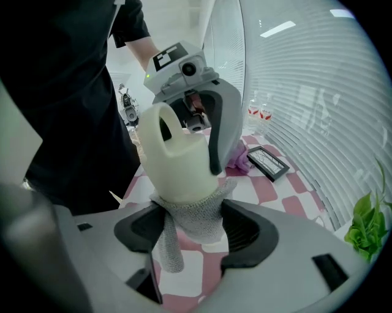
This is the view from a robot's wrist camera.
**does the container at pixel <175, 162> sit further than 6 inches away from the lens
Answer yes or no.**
no

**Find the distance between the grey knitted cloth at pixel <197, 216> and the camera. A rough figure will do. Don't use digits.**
three inches

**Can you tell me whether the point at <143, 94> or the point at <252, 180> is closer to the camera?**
the point at <252, 180>

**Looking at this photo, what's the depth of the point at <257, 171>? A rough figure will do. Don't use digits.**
eleven inches

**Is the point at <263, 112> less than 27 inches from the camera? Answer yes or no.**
yes

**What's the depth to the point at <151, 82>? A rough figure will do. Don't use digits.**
four inches

